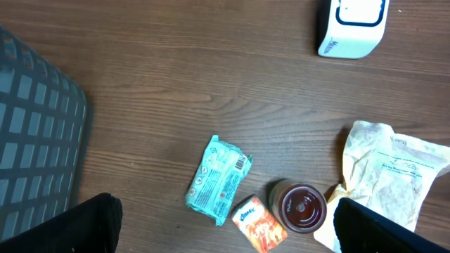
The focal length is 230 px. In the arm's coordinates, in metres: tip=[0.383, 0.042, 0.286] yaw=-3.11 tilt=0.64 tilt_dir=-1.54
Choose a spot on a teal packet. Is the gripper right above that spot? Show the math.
Teal packet: pixel (218, 179)
Where the gripper would land: (223, 179)
Gap right in the image ≈ -0.008 m
Gap up in the image ≈ 0.000 m
Image right, in the arm's axes = (cos(yaw), sin(yaw)) = (cos(-3.11), sin(-3.11)) = (-1.000, -0.032)
Image up, in the arm's axes = (-sin(yaw), cos(yaw)) = (0.032, -1.000)
Move = gap right × image right + gap up × image up = -0.008 × (-1.000, -0.032) + 0.000 × (0.032, -1.000) = (0.008, 0.000) m
New position = tip + move = (0.383, 0.042) + (0.008, 0.000) = (0.391, 0.042) m
Length of the move = √(0.008² + 0.000²) = 0.008 m
Lined up (within 0.02 m)? 0.008 < 0.02, so yes
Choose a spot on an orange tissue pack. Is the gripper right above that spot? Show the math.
Orange tissue pack: pixel (259, 223)
Where the gripper would land: (223, 179)
Gap right in the image ≈ 0.055 m
Gap up in the image ≈ -0.065 m
Image right, in the arm's axes = (cos(yaw), sin(yaw)) = (cos(-3.11), sin(-3.11)) = (-1.000, -0.032)
Image up, in the arm's axes = (-sin(yaw), cos(yaw)) = (0.032, -1.000)
Move = gap right × image right + gap up × image up = 0.055 × (-1.000, -0.032) + (-0.065) × (0.032, -1.000) = (-0.057, 0.063) m
New position = tip + move = (0.383, 0.042) + (-0.057, 0.063) = (0.326, 0.105) m
Length of the move = √((-0.057)² + 0.063²) = 0.085 m
Lined up (within 0.02 m)? 0.085 ≥ 0.02, so no
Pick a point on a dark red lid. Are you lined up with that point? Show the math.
Dark red lid: pixel (301, 205)
Where the gripper would land: (223, 179)
Gap right in the image ≈ 0.101 m
Gap up in the image ≈ -0.029 m
Image right, in the arm's axes = (cos(yaw), sin(yaw)) = (cos(-3.11), sin(-3.11)) = (-1.000, -0.032)
Image up, in the arm's axes = (-sin(yaw), cos(yaw)) = (0.032, -1.000)
Move = gap right × image right + gap up × image up = 0.101 × (-1.000, -0.032) + (-0.029) × (0.032, -1.000) = (-0.102, 0.026) m
New position = tip + move = (0.383, 0.042) + (-0.102, 0.026) = (0.281, 0.068) m
Length of the move = √((-0.102)² + 0.026²) = 0.105 m
Lined up (within 0.02 m)? 0.105 ≥ 0.02, so no
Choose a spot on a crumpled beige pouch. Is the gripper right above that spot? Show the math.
Crumpled beige pouch: pixel (394, 179)
Where the gripper would land: (223, 179)
Gap right in the image ≈ 0.248 m
Gap up in the image ≈ 0.004 m
Image right, in the arm's axes = (cos(yaw), sin(yaw)) = (cos(-3.11), sin(-3.11)) = (-1.000, -0.032)
Image up, in the arm's axes = (-sin(yaw), cos(yaw)) = (0.032, -1.000)
Move = gap right × image right + gap up × image up = 0.248 × (-1.000, -0.032) + 0.004 × (0.032, -1.000) = (-0.248, -0.012) m
New position = tip + move = (0.383, 0.042) + (-0.248, -0.012) = (0.135, 0.030) m
Length of the move = √((-0.248)² + (-0.012)²) = 0.248 m
Lined up (within 0.02 m)? 0.248 ≥ 0.02, so no
